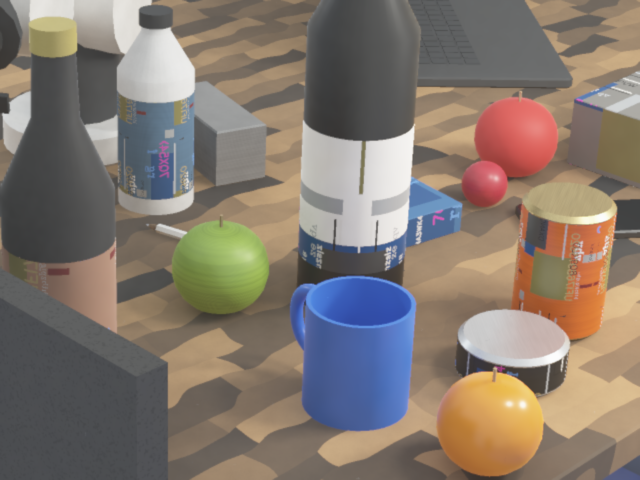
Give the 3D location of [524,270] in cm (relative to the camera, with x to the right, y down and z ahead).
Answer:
(16.2, 2.4, 132.9)

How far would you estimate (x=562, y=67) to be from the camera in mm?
1885

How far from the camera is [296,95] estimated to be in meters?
1.805

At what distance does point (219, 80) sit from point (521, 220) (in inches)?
23.56

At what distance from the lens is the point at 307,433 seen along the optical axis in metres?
1.202

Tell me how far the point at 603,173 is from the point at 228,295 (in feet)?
1.596

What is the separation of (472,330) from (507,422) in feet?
0.530

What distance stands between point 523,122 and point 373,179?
32.4cm

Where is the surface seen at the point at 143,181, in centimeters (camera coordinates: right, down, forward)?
(-15.8, -5.2, 150.6)

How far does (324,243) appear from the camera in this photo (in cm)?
133.8

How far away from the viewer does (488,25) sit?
2007mm

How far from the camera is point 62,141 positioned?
107.9cm

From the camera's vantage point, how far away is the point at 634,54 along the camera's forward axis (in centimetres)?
197.2

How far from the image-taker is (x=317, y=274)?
4.442 feet

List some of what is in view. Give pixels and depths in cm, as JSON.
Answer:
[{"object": "can", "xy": [564, 256], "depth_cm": 130.2}, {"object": "bottle", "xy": [155, 119], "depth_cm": 147.9}]

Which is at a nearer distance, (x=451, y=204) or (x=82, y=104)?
(x=451, y=204)

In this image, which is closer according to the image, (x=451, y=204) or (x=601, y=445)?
(x=601, y=445)

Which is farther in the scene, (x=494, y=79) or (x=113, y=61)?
(x=494, y=79)
